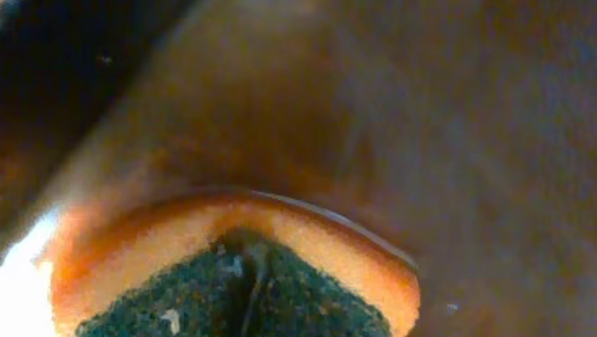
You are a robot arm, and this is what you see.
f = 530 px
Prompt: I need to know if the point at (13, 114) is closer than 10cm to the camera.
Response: Yes

